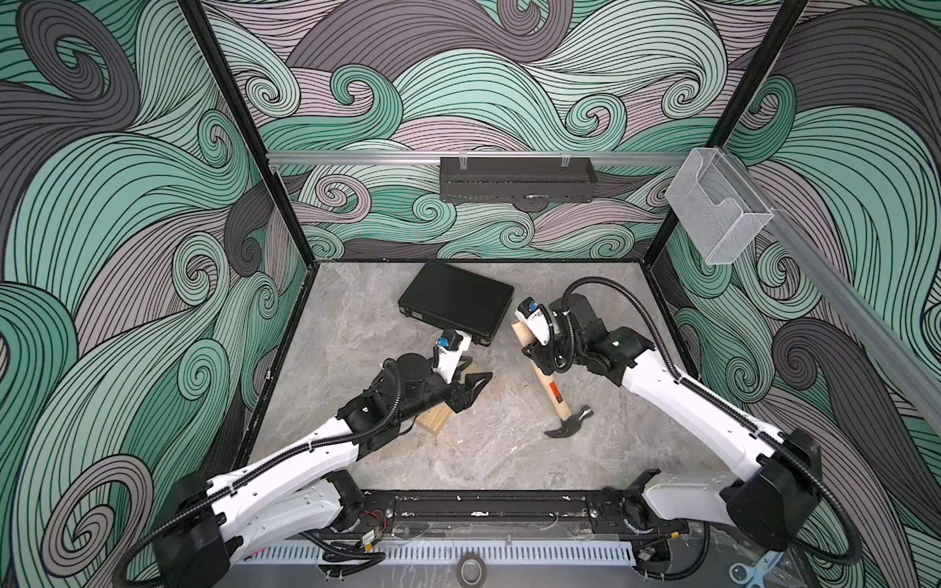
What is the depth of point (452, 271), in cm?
113.6
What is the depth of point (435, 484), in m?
0.790
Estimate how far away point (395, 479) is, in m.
0.799
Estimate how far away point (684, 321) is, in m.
1.087
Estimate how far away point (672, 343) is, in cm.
102.6
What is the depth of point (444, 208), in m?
1.130
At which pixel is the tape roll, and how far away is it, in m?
(471, 566), 0.688 m
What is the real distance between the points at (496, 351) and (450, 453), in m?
0.306
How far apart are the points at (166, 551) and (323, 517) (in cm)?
22.9
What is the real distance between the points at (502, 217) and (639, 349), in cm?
69.1
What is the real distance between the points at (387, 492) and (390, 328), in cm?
43.3
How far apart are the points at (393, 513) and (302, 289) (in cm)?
77.8
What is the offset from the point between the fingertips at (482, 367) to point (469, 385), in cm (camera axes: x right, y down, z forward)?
-2.7, 1.4, -8.2
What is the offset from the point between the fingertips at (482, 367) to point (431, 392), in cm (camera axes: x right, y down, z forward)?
-9.6, 2.1, -10.1
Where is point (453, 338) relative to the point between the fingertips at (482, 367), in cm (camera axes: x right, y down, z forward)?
-5.6, -7.4, -10.9
